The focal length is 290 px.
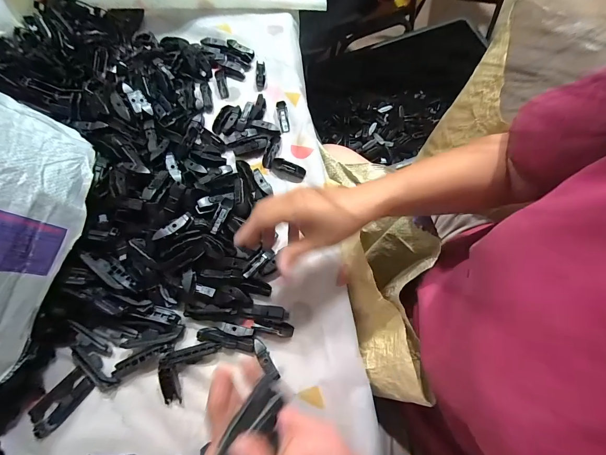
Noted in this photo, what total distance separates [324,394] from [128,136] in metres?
0.426

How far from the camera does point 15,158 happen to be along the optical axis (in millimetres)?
273

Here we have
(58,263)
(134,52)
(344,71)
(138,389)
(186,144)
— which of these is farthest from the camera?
(344,71)

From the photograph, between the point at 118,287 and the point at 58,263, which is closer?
the point at 58,263

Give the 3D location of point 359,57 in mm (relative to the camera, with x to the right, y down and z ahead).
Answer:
(175, -522, 895)

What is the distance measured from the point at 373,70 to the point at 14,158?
94.9cm

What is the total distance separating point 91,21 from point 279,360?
657mm

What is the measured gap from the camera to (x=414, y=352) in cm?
33.1

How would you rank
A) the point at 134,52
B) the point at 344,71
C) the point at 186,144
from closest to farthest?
the point at 186,144 → the point at 134,52 → the point at 344,71

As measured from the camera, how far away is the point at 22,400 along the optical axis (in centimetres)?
34.8

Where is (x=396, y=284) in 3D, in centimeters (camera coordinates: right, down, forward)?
(12.1, 7.4, 37.8)

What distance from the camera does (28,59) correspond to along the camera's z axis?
0.466m

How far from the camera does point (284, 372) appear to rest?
1.130ft

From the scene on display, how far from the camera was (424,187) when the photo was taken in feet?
0.991

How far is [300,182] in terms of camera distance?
438mm

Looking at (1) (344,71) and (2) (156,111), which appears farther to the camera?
(1) (344,71)

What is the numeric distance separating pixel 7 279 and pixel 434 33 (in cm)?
110.5

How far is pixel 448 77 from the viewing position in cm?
99.0

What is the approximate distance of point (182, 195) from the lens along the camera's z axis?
14.76 inches

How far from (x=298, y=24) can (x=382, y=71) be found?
50.6 cm

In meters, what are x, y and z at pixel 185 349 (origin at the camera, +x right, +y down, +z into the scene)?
(-0.147, 0.152, 0.364)

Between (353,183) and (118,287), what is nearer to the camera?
(118,287)

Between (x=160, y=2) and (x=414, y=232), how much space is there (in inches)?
22.83
